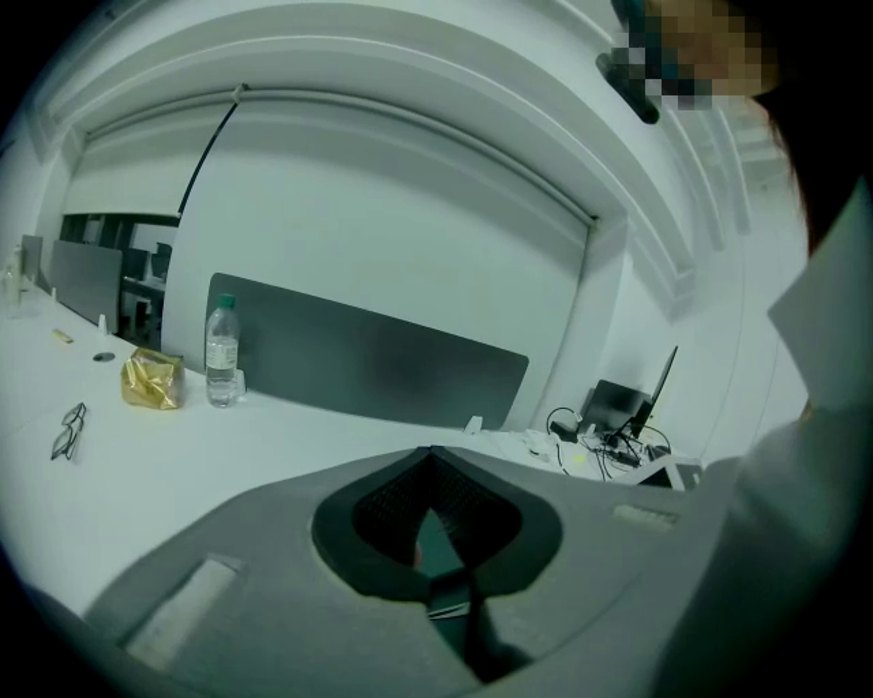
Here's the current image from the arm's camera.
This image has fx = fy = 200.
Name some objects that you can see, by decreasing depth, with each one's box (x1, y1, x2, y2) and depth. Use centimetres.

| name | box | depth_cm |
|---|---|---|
| black computer monitor | [581, 380, 648, 434] | 76.4 |
| gray desk divider panel | [206, 274, 528, 428] | 39.7 |

